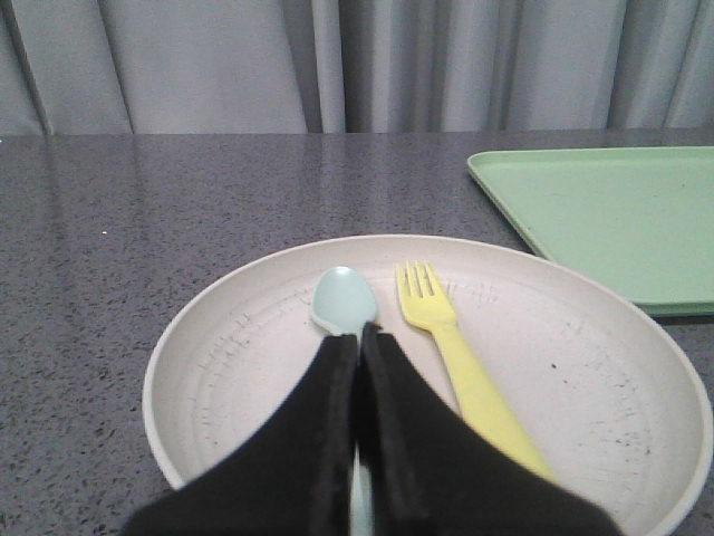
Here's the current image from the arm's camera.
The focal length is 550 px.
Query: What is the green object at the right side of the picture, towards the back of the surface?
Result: It is a flat, pale green board or tray with rounded corners.
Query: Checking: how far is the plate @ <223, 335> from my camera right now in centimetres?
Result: 24.6 cm
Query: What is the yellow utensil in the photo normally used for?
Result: It is normally used for picking up pieces of food and bringing them to the mouth.
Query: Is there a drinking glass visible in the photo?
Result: No, there is not.
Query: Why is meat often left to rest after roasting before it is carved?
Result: Resting helps the meat retain its juices when it is cut.
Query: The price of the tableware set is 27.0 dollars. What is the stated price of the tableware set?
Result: 27.0 dollars
